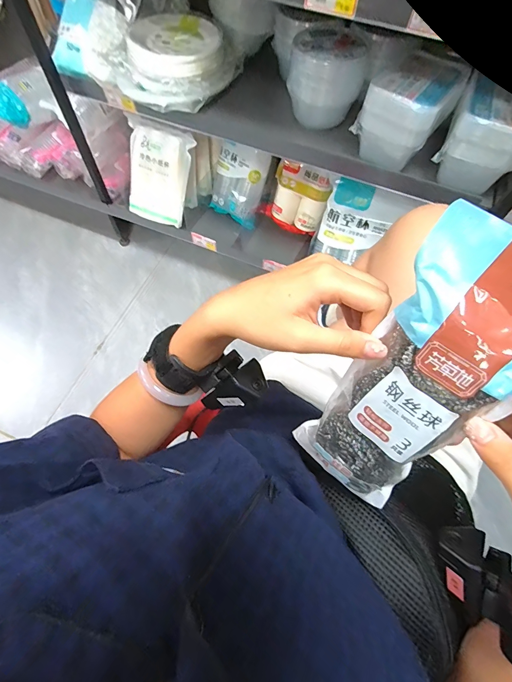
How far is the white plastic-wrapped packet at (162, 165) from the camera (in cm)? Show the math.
Endpoints: (159, 123), (159, 223)
Actual size ~ 25.7 cm
Apparent size = 223 - 123 = 100 px
Focal length ~ 340 px
Depth = focal length * actual size / apparent size = 340 * 25.7 / 100 = 87.4 cm
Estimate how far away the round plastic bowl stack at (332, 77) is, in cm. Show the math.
Endpoints: (325, 23), (325, 130)
Actual size ~ 20.6 cm
Apparent size = 130 - 23 = 107 px
Depth = focal length * actual size / apparent size = 340 * 20.6 / 107 = 65.5 cm
